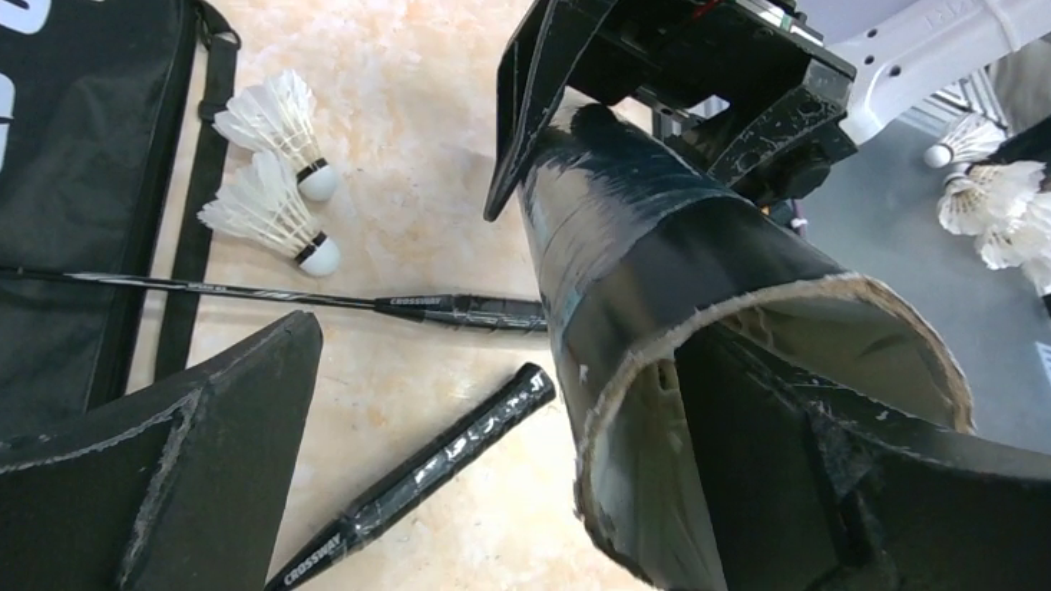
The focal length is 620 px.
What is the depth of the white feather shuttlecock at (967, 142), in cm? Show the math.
True size ≈ 8.5 cm
Opposite edges: (943, 166), (991, 121)
Size in the image = √((991 - 943)² + (166 - 121)²) = 66 px
Distance from the camera = focal length · true size / size in the image = 620 · 8.5 / 66 = 79.8 cm
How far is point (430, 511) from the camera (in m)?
0.372
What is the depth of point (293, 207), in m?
0.389
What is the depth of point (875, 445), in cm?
7.3
